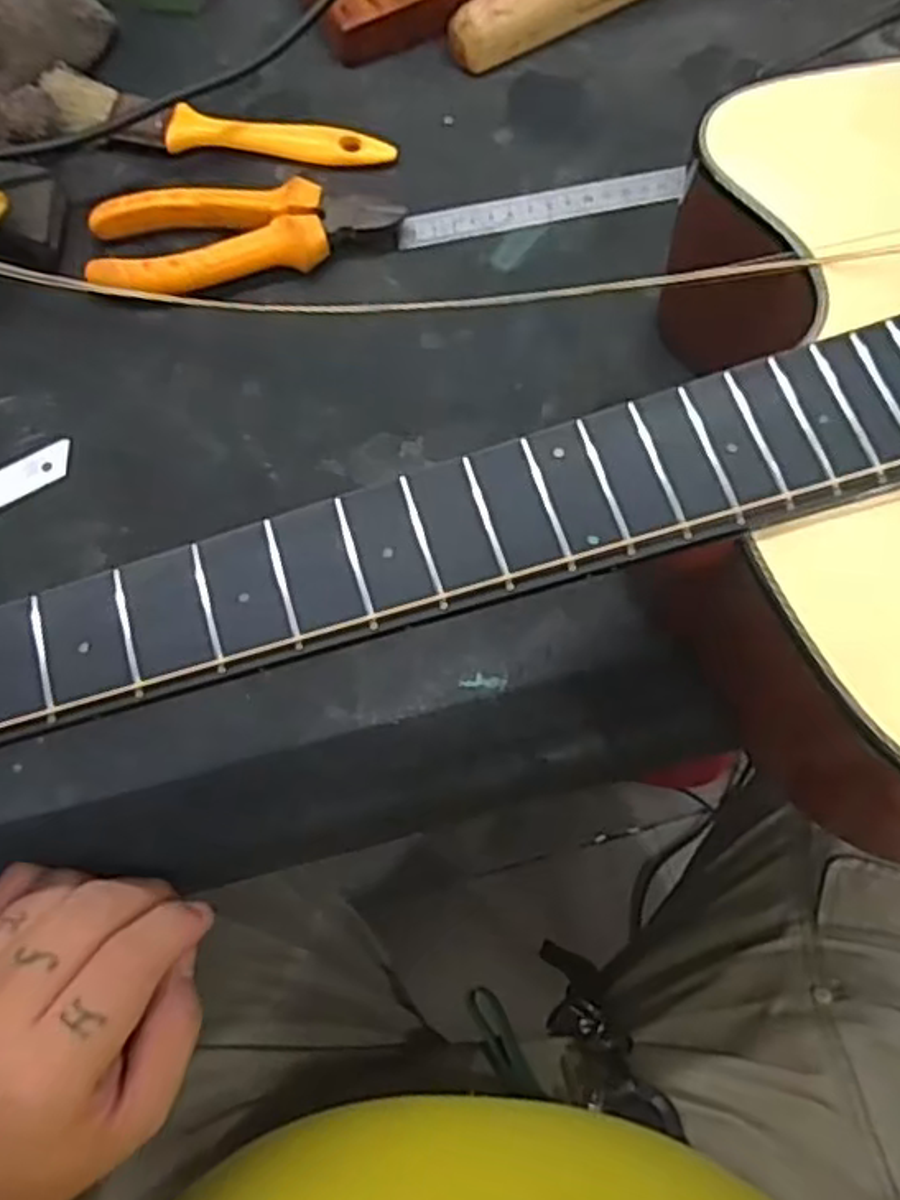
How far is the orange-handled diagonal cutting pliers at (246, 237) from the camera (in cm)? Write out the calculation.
Edges: (90, 237), (406, 216)
Real size parallel to the image plane ≈ 15.5 cm
Size in pixels = √((406 - 90)² + (237 - 216)²) = 317 px
Focal length ≈ 930 px
Depth = focal length · real size / size in pixels = 930 · 15.5 / 317 = 45.5 cm
